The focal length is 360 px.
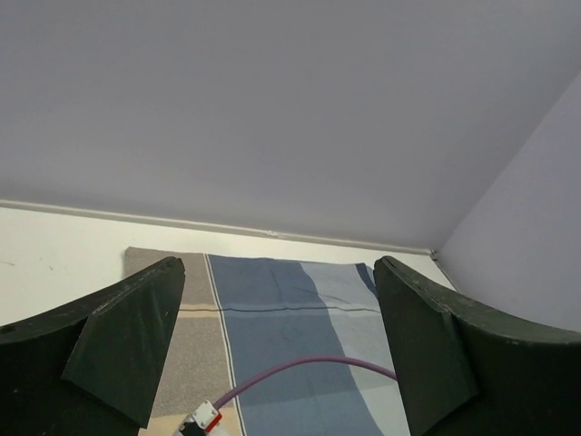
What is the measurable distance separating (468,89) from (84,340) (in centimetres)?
84.7

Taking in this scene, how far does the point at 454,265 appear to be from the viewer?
1.027 metres

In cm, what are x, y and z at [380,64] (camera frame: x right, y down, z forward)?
(16.5, -29.7, 66.3)

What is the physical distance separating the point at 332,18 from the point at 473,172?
0.551 meters

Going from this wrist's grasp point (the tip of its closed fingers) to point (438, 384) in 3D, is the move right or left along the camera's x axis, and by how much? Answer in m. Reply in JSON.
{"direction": "right", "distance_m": 0.042}

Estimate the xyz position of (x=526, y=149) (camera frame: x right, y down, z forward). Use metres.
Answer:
(0.582, -0.184, 0.875)

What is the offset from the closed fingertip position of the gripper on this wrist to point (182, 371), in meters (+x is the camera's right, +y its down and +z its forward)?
(-0.147, 0.189, 0.342)

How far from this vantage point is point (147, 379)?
0.114 m

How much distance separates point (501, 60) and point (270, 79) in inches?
19.07

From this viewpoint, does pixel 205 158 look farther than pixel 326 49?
Yes

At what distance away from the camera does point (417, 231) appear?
1.000 metres

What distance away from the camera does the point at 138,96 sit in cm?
58.9

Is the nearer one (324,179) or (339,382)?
(339,382)

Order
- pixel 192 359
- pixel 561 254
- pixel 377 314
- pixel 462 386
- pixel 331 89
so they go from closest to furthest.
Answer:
1. pixel 462 386
2. pixel 192 359
3. pixel 331 89
4. pixel 377 314
5. pixel 561 254

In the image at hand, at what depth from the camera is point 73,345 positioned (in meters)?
0.077

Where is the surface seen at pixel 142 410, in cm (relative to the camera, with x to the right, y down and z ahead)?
(-4.7, 5.9, 11.1)

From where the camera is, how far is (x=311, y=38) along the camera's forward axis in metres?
0.602

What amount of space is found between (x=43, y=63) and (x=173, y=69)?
0.610 ft

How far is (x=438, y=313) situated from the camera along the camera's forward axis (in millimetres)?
88

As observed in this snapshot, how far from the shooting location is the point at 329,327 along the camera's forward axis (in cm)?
65.2

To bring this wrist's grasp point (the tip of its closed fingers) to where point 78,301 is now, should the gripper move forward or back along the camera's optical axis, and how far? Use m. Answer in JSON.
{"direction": "back", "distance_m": 0.053}

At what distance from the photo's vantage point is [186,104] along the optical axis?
2.027ft

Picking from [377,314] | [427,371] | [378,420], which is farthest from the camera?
[377,314]

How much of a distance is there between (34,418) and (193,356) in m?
0.479

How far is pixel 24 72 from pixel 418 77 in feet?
2.222

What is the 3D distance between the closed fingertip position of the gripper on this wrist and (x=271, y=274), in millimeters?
565

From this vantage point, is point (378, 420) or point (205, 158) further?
point (205, 158)
